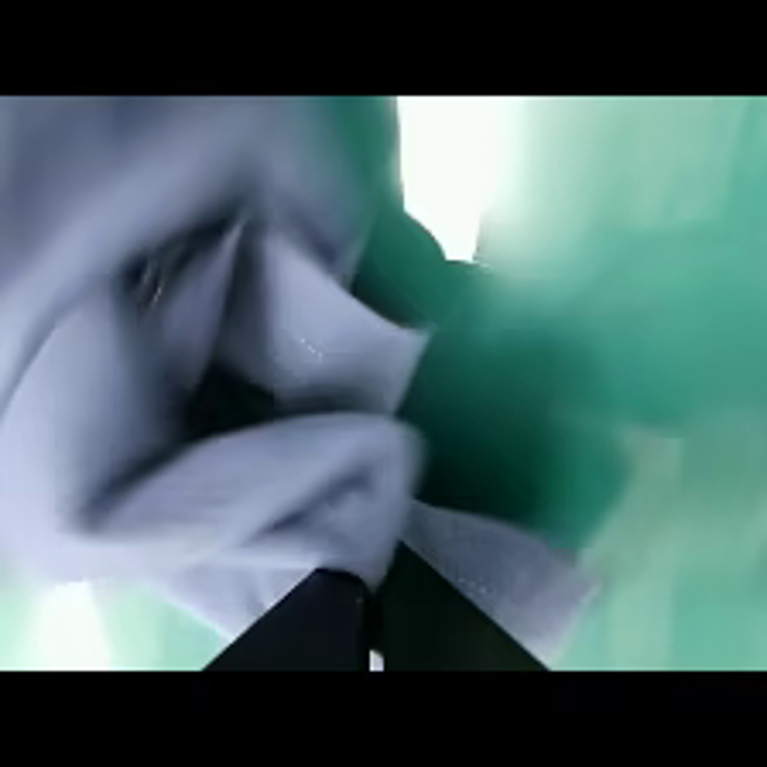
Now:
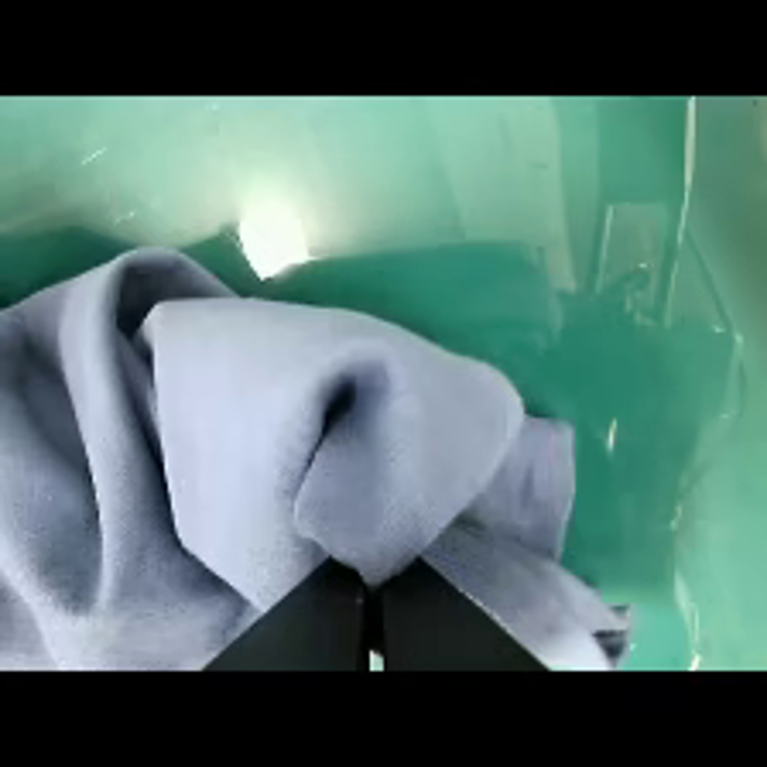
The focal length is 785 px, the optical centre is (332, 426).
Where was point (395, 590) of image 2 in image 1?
on the gripper
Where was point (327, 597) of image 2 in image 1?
on the gripper
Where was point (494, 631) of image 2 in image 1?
on the gripper
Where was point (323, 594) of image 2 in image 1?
on the gripper
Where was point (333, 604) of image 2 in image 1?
on the gripper
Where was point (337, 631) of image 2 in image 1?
on the gripper
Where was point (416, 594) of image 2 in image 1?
on the gripper
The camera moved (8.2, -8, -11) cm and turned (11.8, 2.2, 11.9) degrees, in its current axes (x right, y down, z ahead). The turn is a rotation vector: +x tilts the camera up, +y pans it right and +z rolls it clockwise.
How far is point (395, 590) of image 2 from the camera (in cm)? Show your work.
Same point in image 1: it moves with the camera, so can't triangulate
Depth ≈ 15.7 cm
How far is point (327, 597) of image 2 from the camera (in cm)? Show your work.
Same point in image 1: it moves with the camera, so can't triangulate
Depth ≈ 15.3 cm
